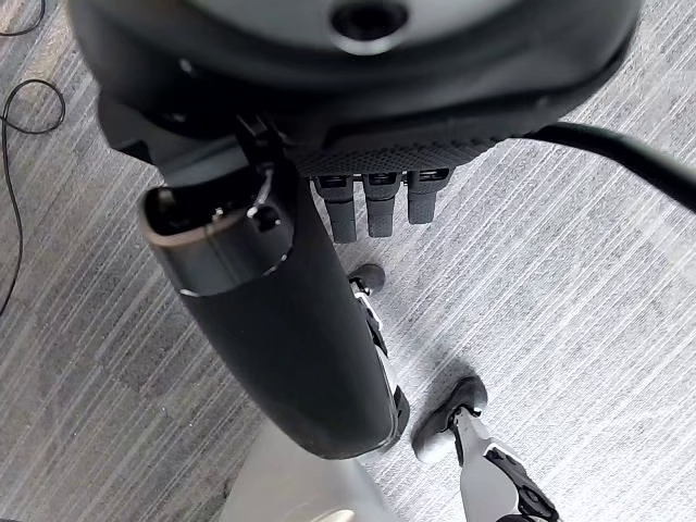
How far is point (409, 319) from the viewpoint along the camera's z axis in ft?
2.044

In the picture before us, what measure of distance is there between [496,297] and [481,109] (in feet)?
2.043

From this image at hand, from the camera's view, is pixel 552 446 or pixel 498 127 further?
pixel 552 446

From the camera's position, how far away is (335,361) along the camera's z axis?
0.088 meters

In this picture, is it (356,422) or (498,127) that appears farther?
(356,422)

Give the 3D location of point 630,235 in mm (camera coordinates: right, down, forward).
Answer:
(503, -62, 581)

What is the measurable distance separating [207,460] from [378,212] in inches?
27.44

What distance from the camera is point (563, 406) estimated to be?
0.632 meters

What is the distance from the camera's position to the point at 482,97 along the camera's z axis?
0.167 ft

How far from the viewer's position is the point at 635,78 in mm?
550

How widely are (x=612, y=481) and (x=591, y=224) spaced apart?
509 millimetres

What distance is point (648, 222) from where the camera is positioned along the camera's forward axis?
1.884 feet

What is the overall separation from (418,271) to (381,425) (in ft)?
1.706

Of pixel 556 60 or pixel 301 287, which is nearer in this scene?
pixel 556 60

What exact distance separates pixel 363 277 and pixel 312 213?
0.522 m

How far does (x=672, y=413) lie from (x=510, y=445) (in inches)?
12.30

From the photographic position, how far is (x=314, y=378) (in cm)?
8.7

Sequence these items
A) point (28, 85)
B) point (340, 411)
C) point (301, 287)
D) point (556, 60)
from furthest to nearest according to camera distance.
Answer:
point (28, 85) → point (340, 411) → point (301, 287) → point (556, 60)

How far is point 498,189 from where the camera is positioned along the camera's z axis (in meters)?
0.595

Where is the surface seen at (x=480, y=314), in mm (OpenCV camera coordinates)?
(251, 84, 618)

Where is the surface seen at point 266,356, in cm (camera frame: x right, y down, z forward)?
(-1.9, 2.0, 7.8)

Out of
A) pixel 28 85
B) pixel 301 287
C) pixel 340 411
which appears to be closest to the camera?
pixel 301 287

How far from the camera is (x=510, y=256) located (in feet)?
1.988
